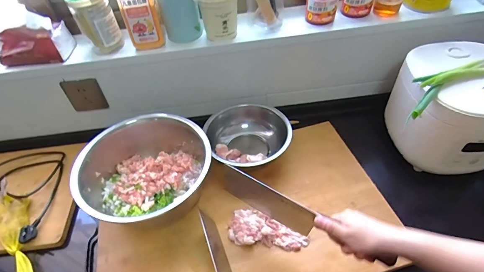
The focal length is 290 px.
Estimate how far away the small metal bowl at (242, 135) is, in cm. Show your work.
Opposite edges: (203, 129), (292, 130)
True span ≈ 21.4 cm
Span in the image = √((292 - 203)² + (130 - 129)²) = 89 px
Distance from the camera = focal length × true span / span in the image = 290 × 21.4 / 89 = 69.7 cm
